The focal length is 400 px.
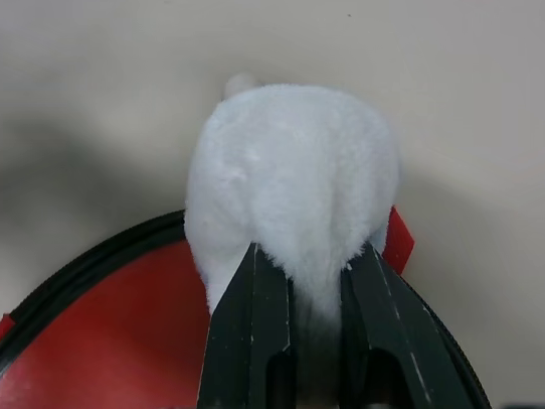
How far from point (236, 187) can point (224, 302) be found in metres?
0.025

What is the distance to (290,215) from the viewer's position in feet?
0.246

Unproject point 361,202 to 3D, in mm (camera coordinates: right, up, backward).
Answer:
(17, 0, -78)

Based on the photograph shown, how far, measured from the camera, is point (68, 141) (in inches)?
7.57

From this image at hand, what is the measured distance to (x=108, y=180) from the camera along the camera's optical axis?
181 millimetres

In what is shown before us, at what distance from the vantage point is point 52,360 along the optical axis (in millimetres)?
136

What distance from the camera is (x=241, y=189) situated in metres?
0.083

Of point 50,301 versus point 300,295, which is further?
point 50,301

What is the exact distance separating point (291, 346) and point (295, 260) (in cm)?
1.6

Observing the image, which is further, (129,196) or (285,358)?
(129,196)

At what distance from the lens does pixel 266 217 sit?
0.077 metres

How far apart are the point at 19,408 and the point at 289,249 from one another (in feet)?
0.399

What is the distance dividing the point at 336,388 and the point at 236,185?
4.3cm

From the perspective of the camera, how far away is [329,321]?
2.83 inches

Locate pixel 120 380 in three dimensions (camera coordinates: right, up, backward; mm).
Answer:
(-52, -60, -134)

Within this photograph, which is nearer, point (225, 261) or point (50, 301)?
point (225, 261)

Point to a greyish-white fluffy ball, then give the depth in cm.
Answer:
[290, 174], 7.7 cm

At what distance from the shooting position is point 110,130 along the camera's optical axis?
19.4 cm
